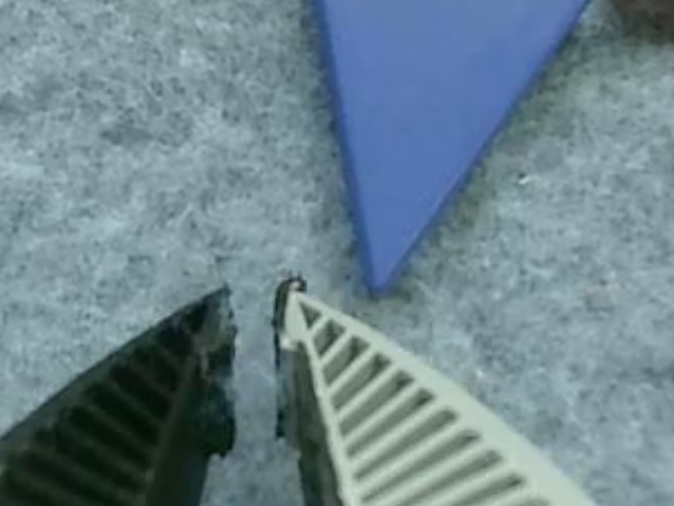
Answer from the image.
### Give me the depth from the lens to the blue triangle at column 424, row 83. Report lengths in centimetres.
12.5 cm

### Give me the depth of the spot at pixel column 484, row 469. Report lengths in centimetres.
9.4 cm

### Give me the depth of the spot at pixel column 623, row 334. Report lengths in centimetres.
13.4 cm

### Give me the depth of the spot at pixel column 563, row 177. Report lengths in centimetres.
13.4 cm

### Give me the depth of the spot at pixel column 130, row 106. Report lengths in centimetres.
13.4 cm

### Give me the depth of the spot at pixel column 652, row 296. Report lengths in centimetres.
13.4 cm

